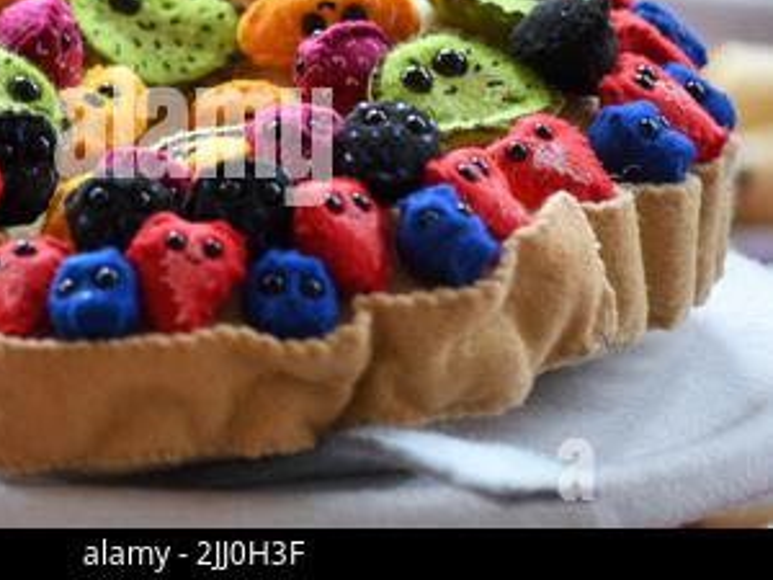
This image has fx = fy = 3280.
How long is the green felt kiwi slice @ (462, 86) in actual size? Tell me briefly.
Around 5 cm long.
Please report the distance between the lens and the orange segment @ (323, 11). Tell me briefly.
It's about 86 cm away.
